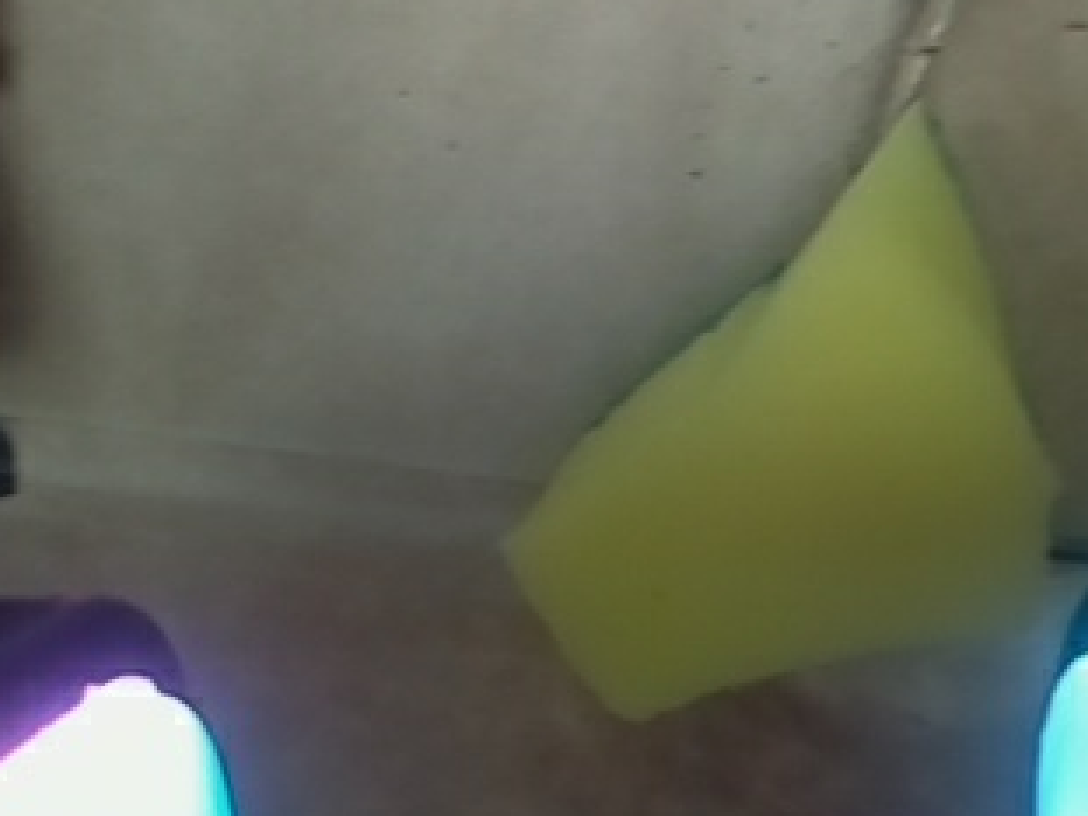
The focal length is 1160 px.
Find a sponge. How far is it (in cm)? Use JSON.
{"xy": [827, 485], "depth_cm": 10.9}
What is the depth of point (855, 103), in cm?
13.6
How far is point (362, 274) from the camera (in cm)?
13.8
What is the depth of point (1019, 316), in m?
0.14
